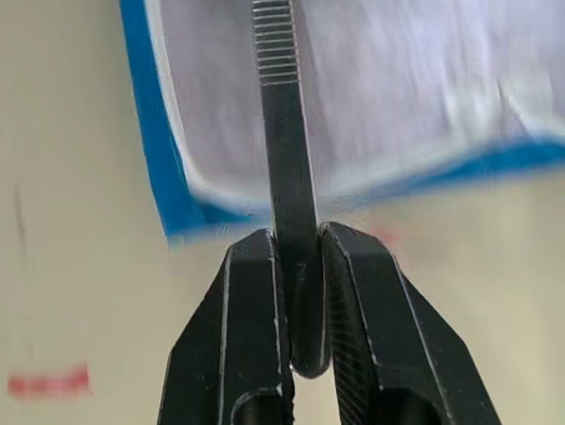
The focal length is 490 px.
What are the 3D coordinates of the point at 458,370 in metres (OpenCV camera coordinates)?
(0.022, 0.020, 0.063)

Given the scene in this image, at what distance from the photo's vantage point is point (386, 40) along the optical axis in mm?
121

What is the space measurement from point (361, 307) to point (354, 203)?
55 mm

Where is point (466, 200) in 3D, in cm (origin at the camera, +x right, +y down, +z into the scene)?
(4.7, -0.3, 12.7)

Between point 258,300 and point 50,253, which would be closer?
point 258,300

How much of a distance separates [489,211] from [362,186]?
3.5cm

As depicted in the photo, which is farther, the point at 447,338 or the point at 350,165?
the point at 350,165

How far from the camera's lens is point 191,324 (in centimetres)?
6.8

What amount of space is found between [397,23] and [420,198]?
0.144 feet

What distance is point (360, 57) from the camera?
120 mm

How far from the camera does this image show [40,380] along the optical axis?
0.121 m

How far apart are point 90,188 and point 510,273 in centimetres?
11.3

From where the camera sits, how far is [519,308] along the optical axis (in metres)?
0.134

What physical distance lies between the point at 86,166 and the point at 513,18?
114 mm

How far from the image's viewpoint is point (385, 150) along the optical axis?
0.122 m

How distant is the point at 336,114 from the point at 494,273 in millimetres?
61

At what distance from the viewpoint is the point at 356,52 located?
12.0 centimetres

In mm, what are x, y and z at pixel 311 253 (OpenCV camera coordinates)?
(6, 8, 96)

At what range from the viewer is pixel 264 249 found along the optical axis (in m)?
0.083

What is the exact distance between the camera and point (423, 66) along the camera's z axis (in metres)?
0.123
